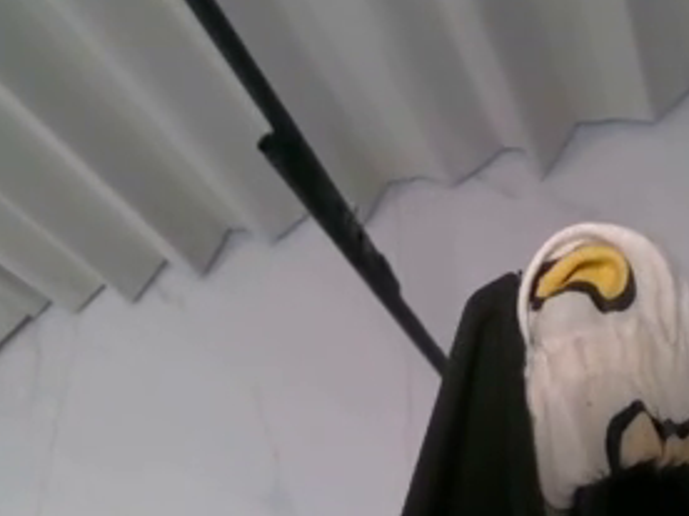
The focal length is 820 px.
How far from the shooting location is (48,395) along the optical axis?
1.809m

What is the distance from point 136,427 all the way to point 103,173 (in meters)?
0.498

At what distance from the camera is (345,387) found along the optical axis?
1478 mm

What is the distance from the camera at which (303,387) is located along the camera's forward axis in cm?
152.0

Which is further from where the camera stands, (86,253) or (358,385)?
(86,253)

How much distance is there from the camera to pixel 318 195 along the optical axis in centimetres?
83.0

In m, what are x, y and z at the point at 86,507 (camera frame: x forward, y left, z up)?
(1.577, 0.483, -0.479)

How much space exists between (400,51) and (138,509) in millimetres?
957

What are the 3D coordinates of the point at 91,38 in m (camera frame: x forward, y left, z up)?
(1.435, 0.409, 0.360)

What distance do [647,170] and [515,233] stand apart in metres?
0.274

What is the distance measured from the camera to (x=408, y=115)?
60.49 inches

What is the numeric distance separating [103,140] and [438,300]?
0.694 metres

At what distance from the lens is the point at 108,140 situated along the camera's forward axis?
160.8 cm

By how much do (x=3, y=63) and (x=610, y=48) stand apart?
3.403 feet

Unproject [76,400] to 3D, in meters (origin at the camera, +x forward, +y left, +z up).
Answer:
(1.762, 0.552, -0.304)

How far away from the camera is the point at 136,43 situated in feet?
4.744

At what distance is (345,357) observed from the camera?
4.988 ft

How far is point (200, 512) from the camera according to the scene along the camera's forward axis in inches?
57.30

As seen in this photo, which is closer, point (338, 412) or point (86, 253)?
point (338, 412)

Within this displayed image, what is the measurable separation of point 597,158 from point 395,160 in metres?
0.405
